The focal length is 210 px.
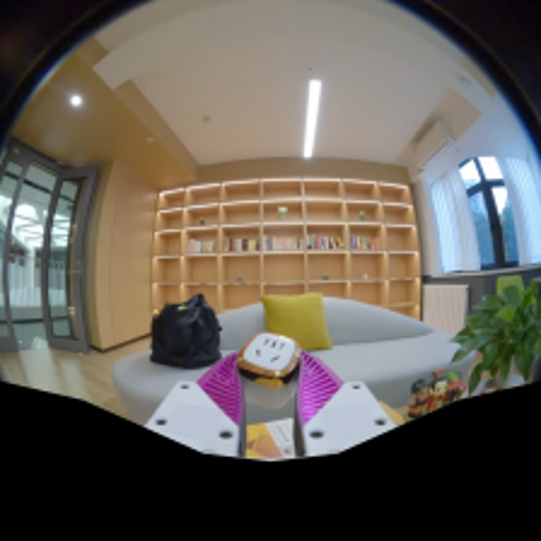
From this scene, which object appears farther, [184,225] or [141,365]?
[184,225]

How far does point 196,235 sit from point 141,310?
1.318 metres

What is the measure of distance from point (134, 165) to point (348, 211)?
9.557 feet

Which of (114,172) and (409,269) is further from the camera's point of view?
(409,269)

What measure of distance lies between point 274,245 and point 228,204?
832 millimetres

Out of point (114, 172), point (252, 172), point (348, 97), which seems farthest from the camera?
point (252, 172)

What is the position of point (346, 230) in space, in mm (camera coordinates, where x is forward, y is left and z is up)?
(2617, -991, 510)

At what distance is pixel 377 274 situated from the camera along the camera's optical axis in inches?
108.47

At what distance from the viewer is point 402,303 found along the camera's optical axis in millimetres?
2681

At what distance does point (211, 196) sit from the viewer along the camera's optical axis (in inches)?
112.64

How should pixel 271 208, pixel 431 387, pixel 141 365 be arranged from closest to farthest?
pixel 431 387 → pixel 141 365 → pixel 271 208

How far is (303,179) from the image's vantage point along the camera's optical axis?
2.590 metres

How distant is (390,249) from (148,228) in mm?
3385

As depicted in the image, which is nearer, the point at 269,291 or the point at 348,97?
the point at 348,97

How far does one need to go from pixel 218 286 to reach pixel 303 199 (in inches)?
62.52

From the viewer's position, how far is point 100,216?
1607mm

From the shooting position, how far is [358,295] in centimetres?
274.1

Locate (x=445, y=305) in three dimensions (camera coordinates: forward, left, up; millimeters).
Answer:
(1958, -2236, -460)

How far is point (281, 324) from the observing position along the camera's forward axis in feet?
4.008

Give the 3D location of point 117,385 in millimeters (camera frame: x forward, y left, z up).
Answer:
(629, 684, -515)

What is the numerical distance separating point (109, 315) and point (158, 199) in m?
1.809

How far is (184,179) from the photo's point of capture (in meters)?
2.559

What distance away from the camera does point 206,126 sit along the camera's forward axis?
184.1cm
